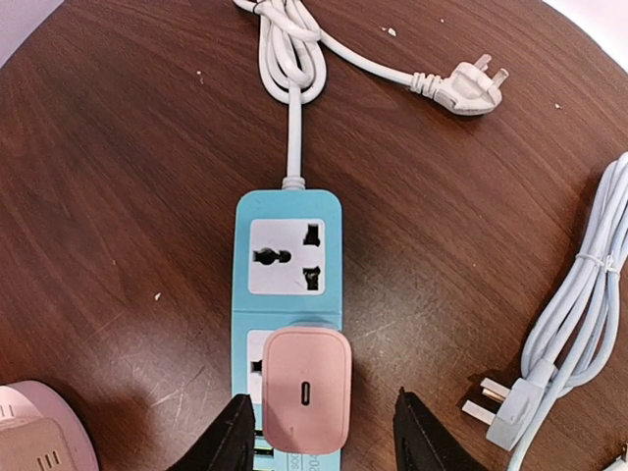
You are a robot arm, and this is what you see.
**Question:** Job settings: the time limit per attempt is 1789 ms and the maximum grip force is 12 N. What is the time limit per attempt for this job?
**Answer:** 1789 ms

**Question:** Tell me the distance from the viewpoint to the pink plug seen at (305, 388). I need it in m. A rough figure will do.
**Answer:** 0.09

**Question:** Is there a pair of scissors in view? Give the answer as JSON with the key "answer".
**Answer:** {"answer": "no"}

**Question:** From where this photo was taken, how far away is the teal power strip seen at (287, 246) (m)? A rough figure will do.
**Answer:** 0.15

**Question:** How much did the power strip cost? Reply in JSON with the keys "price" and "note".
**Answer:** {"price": null, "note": "The photo can't show what the power strip cost."}

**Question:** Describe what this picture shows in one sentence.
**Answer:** A two-fingered black gripper is above a dark wooden surface, near a pink block resting on a light blue power strip, with bundled white cables nearby.

